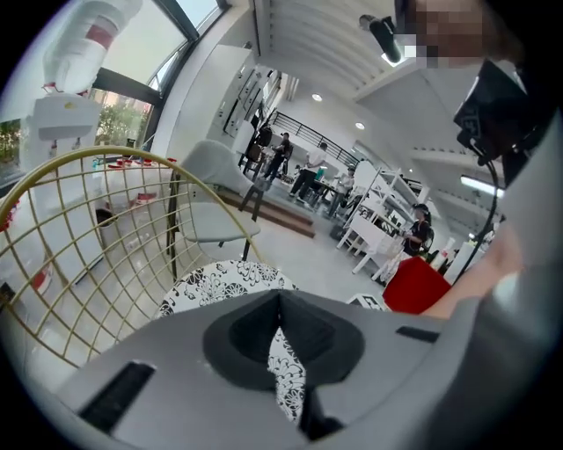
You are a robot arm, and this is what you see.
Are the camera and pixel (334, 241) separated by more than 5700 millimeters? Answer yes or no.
no
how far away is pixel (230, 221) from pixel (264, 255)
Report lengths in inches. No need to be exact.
27 inches
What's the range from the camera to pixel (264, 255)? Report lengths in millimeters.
1307 millimeters
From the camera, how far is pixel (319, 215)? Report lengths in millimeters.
2941 millimeters
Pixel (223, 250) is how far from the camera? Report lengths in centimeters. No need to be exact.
110 centimeters
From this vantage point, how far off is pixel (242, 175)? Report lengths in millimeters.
852 millimeters
